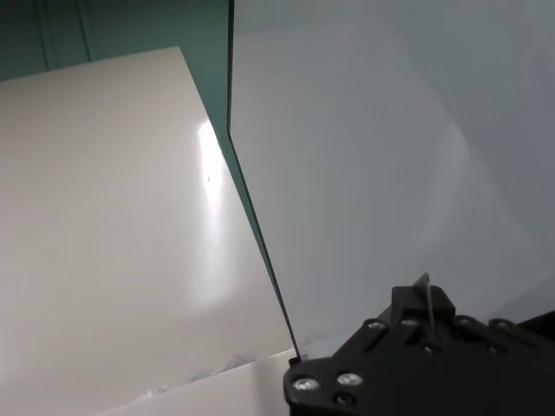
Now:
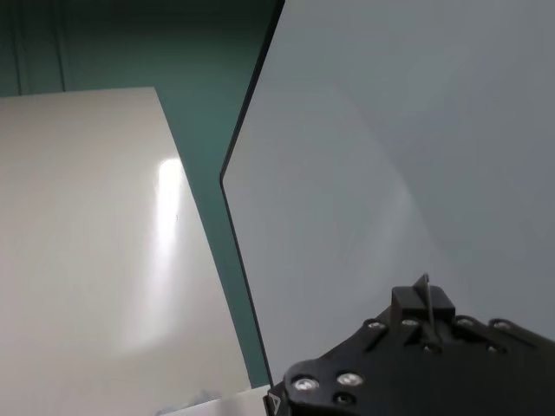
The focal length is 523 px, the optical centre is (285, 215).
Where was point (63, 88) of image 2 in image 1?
[89, 58]
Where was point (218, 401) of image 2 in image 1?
[252, 365]
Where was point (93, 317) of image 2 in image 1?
[126, 285]
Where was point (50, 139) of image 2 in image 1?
[77, 109]
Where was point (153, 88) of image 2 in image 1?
[178, 48]
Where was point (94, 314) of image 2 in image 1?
[127, 282]
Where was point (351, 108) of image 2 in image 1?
[310, 17]
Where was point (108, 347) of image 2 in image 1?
[143, 314]
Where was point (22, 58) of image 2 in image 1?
[46, 30]
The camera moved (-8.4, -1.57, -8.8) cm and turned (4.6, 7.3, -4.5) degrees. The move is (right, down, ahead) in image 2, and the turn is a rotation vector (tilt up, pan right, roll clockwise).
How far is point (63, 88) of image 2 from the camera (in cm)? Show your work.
In image 1: (89, 58)
Lens distortion: small
Corrected for the turn = (89, 58) rotated by (-4.6, -7.3, 4.5) degrees = (26, 77)
Parallax in x = 26 - 63 = -37 px
Pixels from centre = 26 - 285 = -259 px
Depth = (focal length × move right - pixels from centre × move ahead) / parallax = (523 × (-8.4) - (-259) × (-8.8)) / (-37) = (-4393.2 - 2279.2) / (-37) = -6672.4 / (-37) = 180.3 cm
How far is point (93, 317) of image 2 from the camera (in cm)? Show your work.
In image 1: (126, 285)
Lens distortion: small
Corrected for the turn = (126, 285) rotated by (-4.6, -7.3, 4.5) degrees = (40, 317)
Parallax in x = 40 - 93 = -53 px
Pixels from centre = 40 - 285 = -245 px
Depth = (focal length × move right - pixels from centre × move ahead) / parallax = (523 × (-8.4) - (-245) × (-8.8)) / (-53) = (-4393.2 - 2156) / (-53) = -6549.2 / (-53) = 123.6 cm
